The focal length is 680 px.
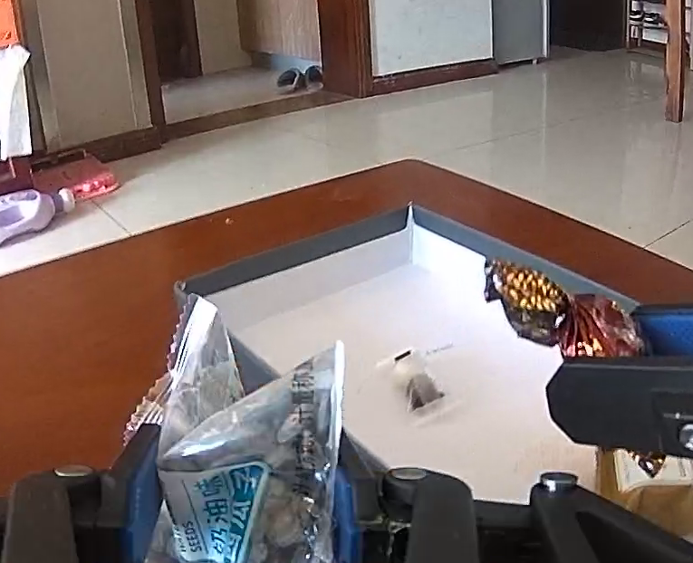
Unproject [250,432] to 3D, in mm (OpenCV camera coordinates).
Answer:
(-17, 28, 122)

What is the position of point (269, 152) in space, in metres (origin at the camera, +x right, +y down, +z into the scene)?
(-0.260, -0.445, 2.301)

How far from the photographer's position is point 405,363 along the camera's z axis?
331 millimetres

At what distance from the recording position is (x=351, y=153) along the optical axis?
2.26 metres

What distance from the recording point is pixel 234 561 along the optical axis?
120 millimetres

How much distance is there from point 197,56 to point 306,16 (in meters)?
0.83

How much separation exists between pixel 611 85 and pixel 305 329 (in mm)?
3379

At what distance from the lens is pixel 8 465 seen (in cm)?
28.3

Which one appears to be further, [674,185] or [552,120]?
[552,120]

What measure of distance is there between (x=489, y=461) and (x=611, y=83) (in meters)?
3.51

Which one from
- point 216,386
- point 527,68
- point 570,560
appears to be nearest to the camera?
point 570,560

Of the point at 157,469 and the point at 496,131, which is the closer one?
the point at 157,469

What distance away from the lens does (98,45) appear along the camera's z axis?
84.07 inches

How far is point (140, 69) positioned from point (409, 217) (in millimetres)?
2106

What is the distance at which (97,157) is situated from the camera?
2256 millimetres

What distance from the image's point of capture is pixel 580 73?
3.56 metres

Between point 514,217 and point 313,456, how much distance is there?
431mm

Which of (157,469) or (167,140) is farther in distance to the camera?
(167,140)

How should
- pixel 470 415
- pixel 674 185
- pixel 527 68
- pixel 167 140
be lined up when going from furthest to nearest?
pixel 527 68 > pixel 167 140 > pixel 674 185 > pixel 470 415

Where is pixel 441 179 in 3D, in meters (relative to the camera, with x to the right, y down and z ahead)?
(0.087, -0.092, 0.607)

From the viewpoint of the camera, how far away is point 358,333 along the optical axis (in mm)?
371

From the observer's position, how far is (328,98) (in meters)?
3.01
